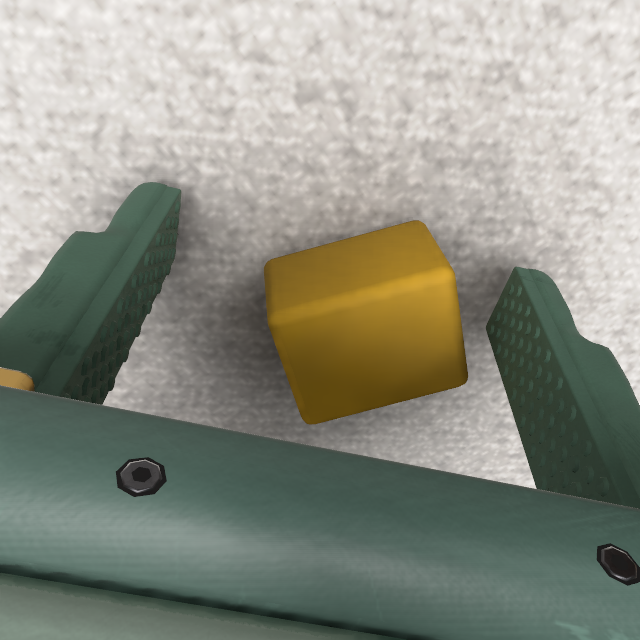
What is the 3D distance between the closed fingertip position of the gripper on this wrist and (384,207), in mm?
18

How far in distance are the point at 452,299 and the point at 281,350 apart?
0.134 feet

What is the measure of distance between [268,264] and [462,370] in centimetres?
5.6

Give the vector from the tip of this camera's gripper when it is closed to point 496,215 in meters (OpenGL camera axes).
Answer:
(0.041, 0.013, -0.007)

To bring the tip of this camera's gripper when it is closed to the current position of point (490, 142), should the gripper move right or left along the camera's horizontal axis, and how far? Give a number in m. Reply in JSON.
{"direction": "right", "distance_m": 0.036}

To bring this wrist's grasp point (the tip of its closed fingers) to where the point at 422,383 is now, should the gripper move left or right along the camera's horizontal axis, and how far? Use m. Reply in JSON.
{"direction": "right", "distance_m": 0.020}

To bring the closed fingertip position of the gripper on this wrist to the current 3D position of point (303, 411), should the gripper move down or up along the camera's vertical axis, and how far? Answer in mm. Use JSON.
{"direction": "down", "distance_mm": 38}

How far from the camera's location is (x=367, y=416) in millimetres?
194

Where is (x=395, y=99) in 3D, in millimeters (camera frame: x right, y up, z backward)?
(18, 51, -140)

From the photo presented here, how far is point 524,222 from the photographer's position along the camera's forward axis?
16.1 cm

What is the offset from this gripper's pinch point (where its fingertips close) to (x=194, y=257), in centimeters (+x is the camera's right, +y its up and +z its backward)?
(-3.8, 0.2, -0.4)

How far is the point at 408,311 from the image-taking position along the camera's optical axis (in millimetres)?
136

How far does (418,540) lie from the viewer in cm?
6.0

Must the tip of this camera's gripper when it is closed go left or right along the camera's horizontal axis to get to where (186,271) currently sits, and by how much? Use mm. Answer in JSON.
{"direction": "left", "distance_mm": 41}

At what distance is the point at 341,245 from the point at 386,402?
0.136ft

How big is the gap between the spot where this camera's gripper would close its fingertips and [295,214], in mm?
17

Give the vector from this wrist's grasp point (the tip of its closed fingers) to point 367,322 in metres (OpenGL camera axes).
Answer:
(0.005, -0.015, 0.015)

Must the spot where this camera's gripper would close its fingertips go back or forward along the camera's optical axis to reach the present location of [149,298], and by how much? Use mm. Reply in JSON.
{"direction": "back", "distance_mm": 23}

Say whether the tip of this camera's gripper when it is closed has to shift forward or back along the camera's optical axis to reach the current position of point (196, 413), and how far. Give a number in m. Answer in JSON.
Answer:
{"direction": "forward", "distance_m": 0.033}

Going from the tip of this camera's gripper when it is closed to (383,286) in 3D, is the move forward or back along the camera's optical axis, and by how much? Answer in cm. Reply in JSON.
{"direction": "back", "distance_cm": 1.8}
